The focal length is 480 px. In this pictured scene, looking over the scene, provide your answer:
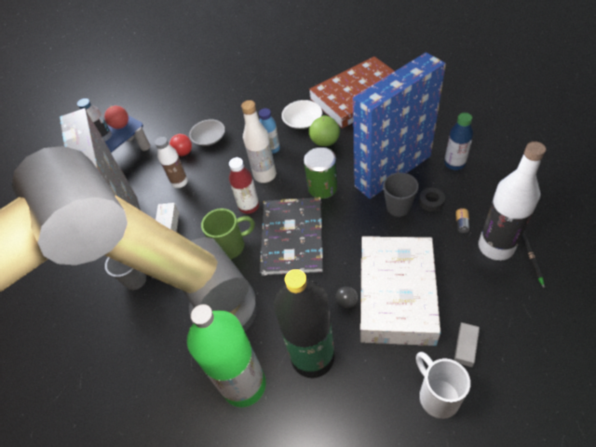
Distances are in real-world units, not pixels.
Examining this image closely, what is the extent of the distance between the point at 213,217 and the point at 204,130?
15.29 inches

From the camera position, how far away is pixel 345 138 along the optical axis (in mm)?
1314

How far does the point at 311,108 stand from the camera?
54.47 inches

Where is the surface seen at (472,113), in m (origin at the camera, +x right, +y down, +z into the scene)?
(0.481, -0.304, 1.320)

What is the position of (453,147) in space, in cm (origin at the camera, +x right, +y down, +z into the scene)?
(37.3, -18.3, 115.4)

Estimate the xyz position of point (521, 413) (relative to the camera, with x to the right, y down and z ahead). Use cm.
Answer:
(39.8, 33.8, 85.5)

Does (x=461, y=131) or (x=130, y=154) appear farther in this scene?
(x=130, y=154)

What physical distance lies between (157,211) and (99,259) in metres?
0.179

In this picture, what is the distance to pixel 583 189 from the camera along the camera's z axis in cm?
112.8

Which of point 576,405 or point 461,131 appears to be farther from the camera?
point 461,131

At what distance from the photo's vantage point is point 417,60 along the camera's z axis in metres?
1.032

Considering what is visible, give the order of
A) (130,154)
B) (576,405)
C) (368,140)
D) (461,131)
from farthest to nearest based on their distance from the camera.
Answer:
1. (130,154)
2. (461,131)
3. (368,140)
4. (576,405)

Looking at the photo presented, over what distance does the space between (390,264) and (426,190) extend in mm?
257

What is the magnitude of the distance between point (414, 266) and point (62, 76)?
1.364 metres

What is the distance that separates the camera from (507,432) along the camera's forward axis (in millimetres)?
838

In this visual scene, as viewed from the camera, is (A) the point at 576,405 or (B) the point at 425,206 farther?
(B) the point at 425,206

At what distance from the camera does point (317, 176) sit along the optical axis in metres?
1.127

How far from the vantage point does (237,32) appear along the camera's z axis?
168.5cm

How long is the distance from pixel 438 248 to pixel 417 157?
255mm

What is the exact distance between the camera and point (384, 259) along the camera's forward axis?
100.0 cm

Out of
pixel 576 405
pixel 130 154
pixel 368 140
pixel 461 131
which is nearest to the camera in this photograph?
pixel 576 405

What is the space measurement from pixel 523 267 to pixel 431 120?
0.391m

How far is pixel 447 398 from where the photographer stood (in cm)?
87.9
